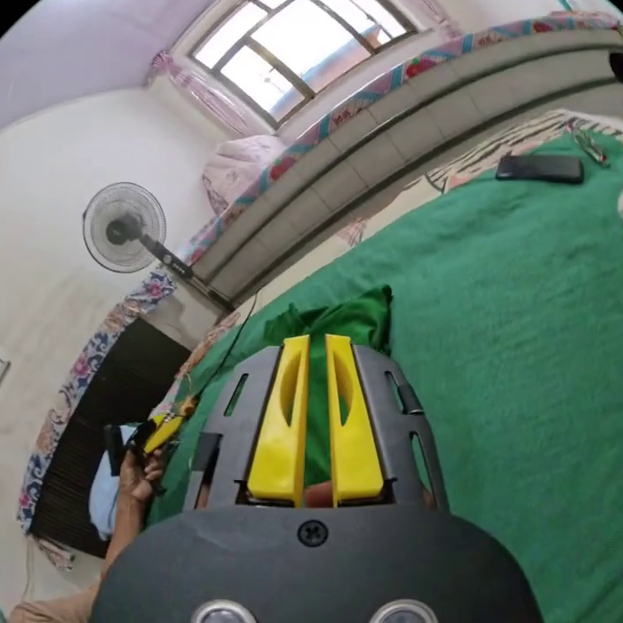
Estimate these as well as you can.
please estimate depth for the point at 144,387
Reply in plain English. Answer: Its depth is about 1.25 m.
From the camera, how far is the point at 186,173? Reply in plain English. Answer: About 2.36 m.
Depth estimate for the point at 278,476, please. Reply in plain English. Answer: Roughly 0.06 m.
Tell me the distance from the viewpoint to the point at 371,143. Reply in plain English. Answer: Roughly 1.11 m from the viewpoint.
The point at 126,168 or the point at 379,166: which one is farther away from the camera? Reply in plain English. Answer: That would be the point at 126,168.
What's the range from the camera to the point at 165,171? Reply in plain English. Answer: 2.17 m or so.
